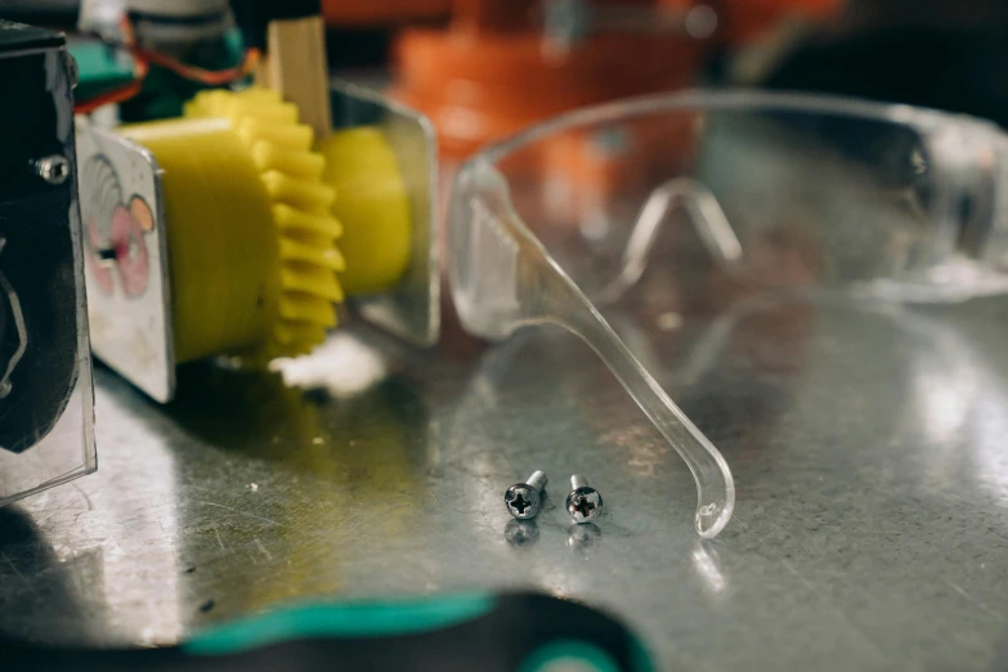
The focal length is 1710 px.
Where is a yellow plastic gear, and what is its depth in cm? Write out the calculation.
Position in the image: (246, 225)
Opposite edges: (223, 92), (267, 359)
Apparent span = √((267 − 223)² + (359 − 92)²) = 271 px
Physical span ≈ 6.1 cm
Depth = focal length × physical span / apparent span = 1710 × 6.1 / 271 = 38.5 cm
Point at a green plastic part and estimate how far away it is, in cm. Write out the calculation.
Position in the image: (341, 622)
Opposite edges: (184, 645), (493, 604)
Apparent span = √((493 − 184)² + (645 − 604)²) = 312 px
Physical span ≈ 5.8 cm
Depth = focal length × physical span / apparent span = 1710 × 5.8 / 312 = 31.8 cm
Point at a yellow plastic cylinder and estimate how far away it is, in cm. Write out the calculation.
Position in the image: (215, 234)
Opposite edges: (195, 119), (233, 350)
Apparent span = √((233 − 195)² + (350 − 119)²) = 234 px
Physical span ≈ 5.2 cm
Depth = focal length × physical span / apparent span = 1710 × 5.2 / 234 = 38.0 cm
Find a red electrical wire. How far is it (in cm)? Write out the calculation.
Position in the image: (165, 63)
Opposite edges: (75, 104), (258, 59)
Apparent span = √((258 − 75)² + (104 − 59)²) = 188 px
Physical span ≈ 4.5 cm
Depth = focal length × physical span / apparent span = 1710 × 4.5 / 188 = 40.9 cm
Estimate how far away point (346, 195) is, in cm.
40.4
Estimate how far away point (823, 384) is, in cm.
41.5
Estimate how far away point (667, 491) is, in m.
0.357
